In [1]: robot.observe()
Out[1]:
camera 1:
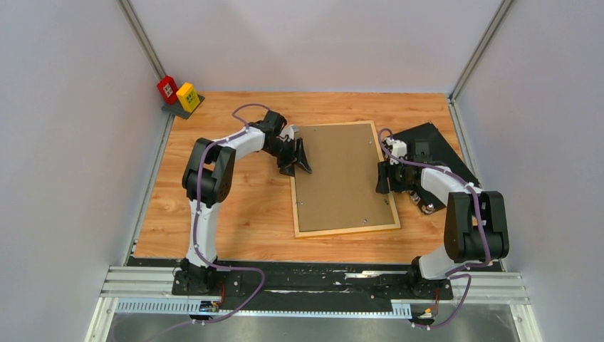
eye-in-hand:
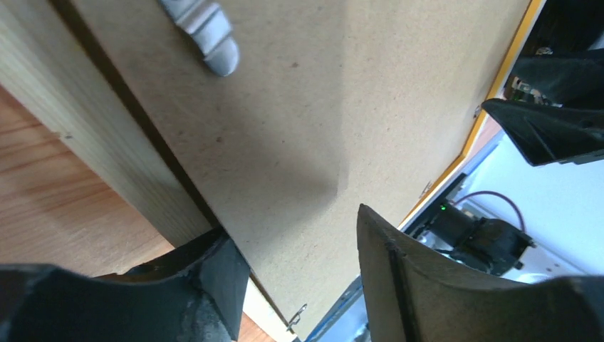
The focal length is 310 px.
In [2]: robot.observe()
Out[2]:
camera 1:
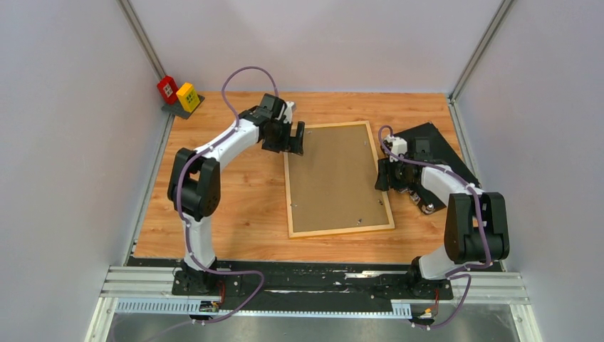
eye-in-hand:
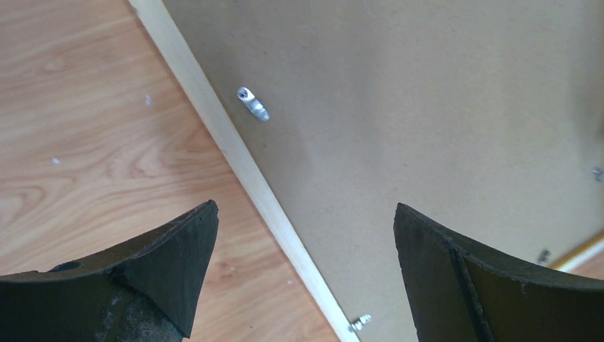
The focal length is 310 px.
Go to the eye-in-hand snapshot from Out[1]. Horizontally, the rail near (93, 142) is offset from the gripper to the left.
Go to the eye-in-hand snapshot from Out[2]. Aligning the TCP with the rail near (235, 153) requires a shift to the left.
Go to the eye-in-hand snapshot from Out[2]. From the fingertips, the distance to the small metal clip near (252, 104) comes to 85 millimeters.
